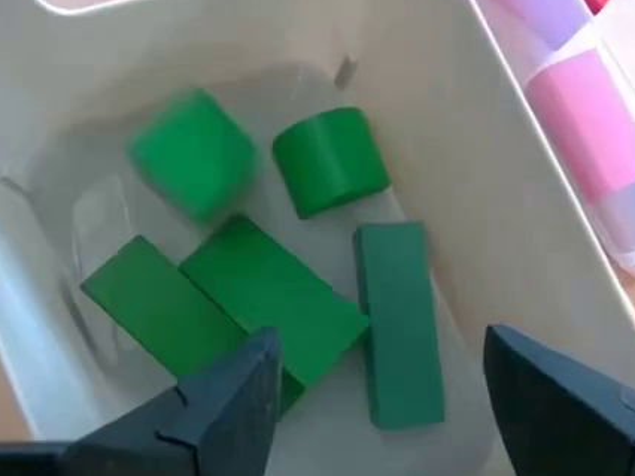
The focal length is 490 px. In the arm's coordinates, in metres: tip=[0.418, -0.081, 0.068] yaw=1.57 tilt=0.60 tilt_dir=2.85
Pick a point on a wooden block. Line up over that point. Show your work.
Wooden block: pixel (403, 367)
Where the gripper would land: (344, 351)
Error right in the picture ~ 0.023 m
Error up in the picture ~ -0.005 m
Picture right, in the arm's axes = (cos(yaw), sin(yaw)) = (cos(1.57), sin(1.57)) = (0.001, 1.000)
Picture up, in the arm's axes = (-sin(yaw), cos(yaw)) = (-1.000, 0.001)
Move = error right * picture right + error up * picture up = 0.023 * (0.001, 1.000) + (-0.005) * (-1.000, 0.001) = (0.005, 0.023) m
New position = tip + move = (0.418, -0.081) + (0.005, 0.023) = (0.423, -0.058) m
Length of the move = sqrt(0.005**2 + 0.023**2) = 0.024 m
Lined up to begin with (within 0.02 m)? 0.024 >= 0.02, so no
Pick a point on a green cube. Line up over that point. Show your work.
Green cube: pixel (191, 151)
Where the gripper would land: (344, 351)
Error right in the picture ~ -0.051 m
Error up in the picture ~ 0.061 m
Picture right, in the arm's axes = (cos(yaw), sin(yaw)) = (cos(1.57), sin(1.57)) = (0.001, 1.000)
Picture up, in the arm's axes = (-sin(yaw), cos(yaw)) = (-1.000, 0.001)
Move = error right * picture right + error up * picture up = -0.051 * (0.001, 1.000) + 0.061 * (-1.000, 0.001) = (-0.061, -0.051) m
New position = tip + move = (0.418, -0.081) + (-0.061, -0.051) = (0.357, -0.132) m
Length of the move = sqrt((-0.061)**2 + (-0.051)**2) = 0.080 m
Lined up to begin with (within 0.02 m)? 0.080 >= 0.02, so no
